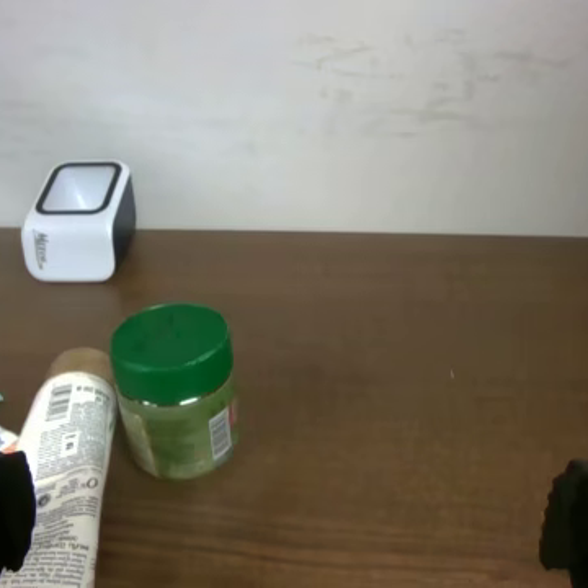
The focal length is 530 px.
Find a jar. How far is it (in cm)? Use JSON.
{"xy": [172, 342], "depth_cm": 28.6}
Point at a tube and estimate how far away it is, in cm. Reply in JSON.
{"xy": [69, 423], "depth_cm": 28.8}
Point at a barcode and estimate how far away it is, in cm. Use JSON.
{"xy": [218, 423], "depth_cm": 29.6}
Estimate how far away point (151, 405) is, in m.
0.28
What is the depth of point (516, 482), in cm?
30.5
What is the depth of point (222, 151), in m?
0.59
